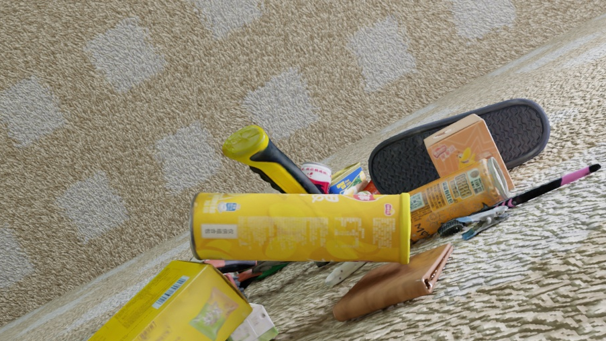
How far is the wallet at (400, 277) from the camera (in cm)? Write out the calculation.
Opposite edges: (334, 317), (451, 244)
True size across the line of sight ≈ 13.8 cm
Size in pixels = √((451 - 334)² + (317 - 244)²) = 138 px
Focal length ≈ 620 px
Distance = focal length × true size / size in pixels = 620 × 13.8 / 138 = 62.0 cm
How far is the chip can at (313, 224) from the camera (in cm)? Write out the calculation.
Opposite edges: (190, 228), (410, 228)
True size across the line of sight ≈ 21.9 cm
Size in pixels = 410 - 190 = 220 px
Distance = focal length × true size / size in pixels = 620 × 21.9 / 220 = 61.7 cm
